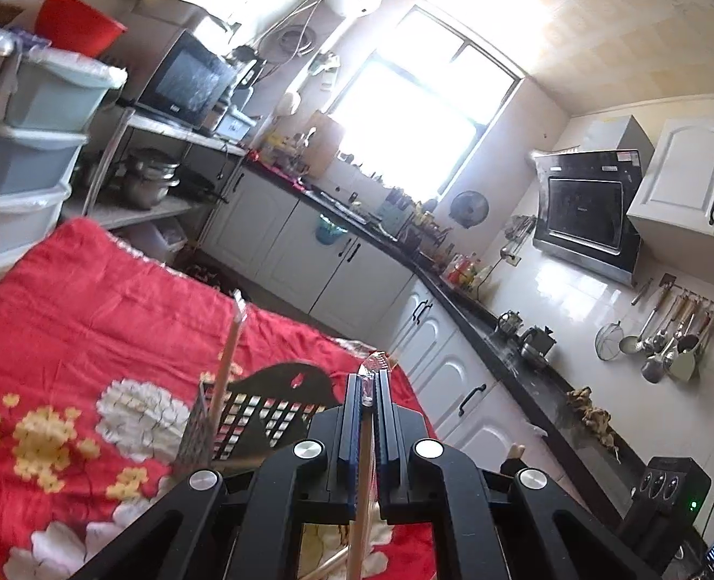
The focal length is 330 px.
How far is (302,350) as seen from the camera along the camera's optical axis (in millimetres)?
613

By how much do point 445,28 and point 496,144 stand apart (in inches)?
45.36

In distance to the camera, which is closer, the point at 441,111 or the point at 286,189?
the point at 286,189

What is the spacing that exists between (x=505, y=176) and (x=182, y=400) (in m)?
2.682

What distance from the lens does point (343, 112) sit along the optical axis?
231.0 centimetres

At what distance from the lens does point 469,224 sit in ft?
8.012

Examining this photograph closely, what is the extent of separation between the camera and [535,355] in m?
1.159

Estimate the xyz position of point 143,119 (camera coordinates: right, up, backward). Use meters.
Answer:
(-0.600, 0.487, -0.708)

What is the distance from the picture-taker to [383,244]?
194.9cm

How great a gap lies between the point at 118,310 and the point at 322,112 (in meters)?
2.255

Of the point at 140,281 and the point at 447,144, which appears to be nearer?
the point at 140,281

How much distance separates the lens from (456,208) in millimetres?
2417

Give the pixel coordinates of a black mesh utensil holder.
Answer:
(255, 422)

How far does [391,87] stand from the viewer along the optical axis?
7.462 ft

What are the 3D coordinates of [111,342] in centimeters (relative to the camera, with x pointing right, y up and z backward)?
(-30.5, -6.0, -32.8)

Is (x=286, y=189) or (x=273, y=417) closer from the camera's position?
(x=273, y=417)

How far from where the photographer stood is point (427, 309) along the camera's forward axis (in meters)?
1.596

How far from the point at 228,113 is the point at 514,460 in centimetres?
163.4
